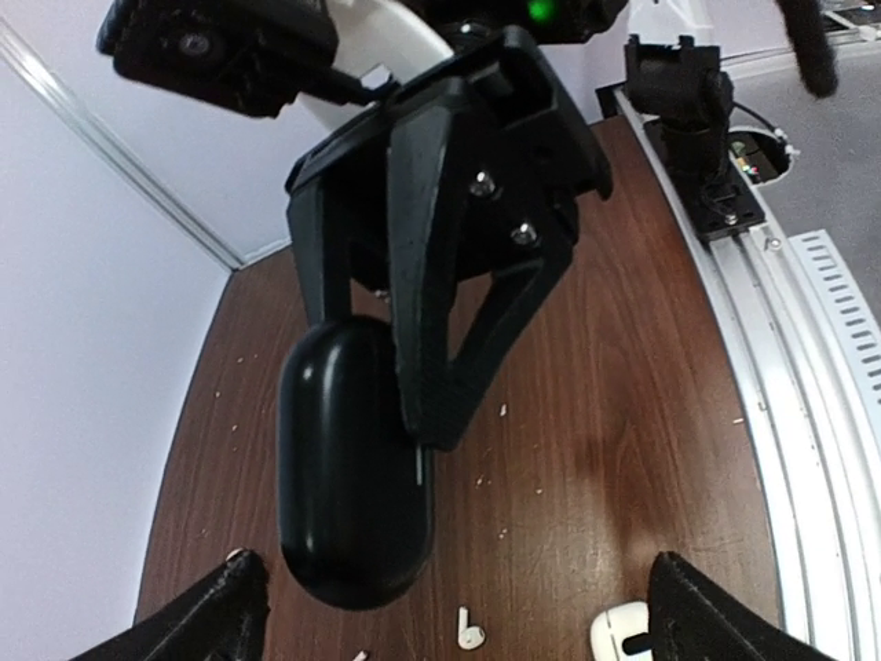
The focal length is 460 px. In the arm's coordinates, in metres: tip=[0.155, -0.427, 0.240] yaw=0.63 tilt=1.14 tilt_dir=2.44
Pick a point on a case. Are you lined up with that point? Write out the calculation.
Case: at (616, 632)
Where the gripper would land if it went straight down: (613, 615)
Error right in the image ≈ 0.002 m
Error up in the image ≈ -0.011 m
Image right, in the arm's axes = (cos(yaw), sin(yaw)) = (cos(0.63), sin(0.63)) = (0.808, 0.589)
Image up, in the arm's axes = (-sin(yaw), cos(yaw)) = (-0.589, 0.808)
Move = error right · image right + error up · image up = 0.002 · (0.808, 0.589) + (-0.011) · (-0.589, 0.808) = (0.008, -0.008) m
New position = tip + move = (0.155, -0.427) + (0.008, -0.008) = (0.163, -0.435) m
Distance to move = √(0.008² + (-0.008)²) = 0.011 m
Lined up (within 0.02 m)? 0.011 < 0.02, so yes
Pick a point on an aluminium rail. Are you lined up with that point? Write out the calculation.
Aluminium rail: at (811, 456)
Where the gripper would land if it went straight down: (613, 615)
Error right in the image ≈ 0.150 m
Error up in the image ≈ 0.073 m
Image right, in the arm's axes = (cos(yaw), sin(yaw)) = (cos(0.63), sin(0.63)) = (0.808, 0.589)
Image up, in the arm's axes = (-sin(yaw), cos(yaw)) = (-0.589, 0.808)
Move = error right · image right + error up · image up = 0.150 · (0.808, 0.589) + 0.073 · (-0.589, 0.808) = (0.078, 0.147) m
New position = tip + move = (0.155, -0.427) + (0.078, 0.147) = (0.233, -0.280) m
Distance to move = √(0.078² + 0.147²) = 0.166 m
Lined up (within 0.02 m)? 0.166 ≥ 0.02, so no
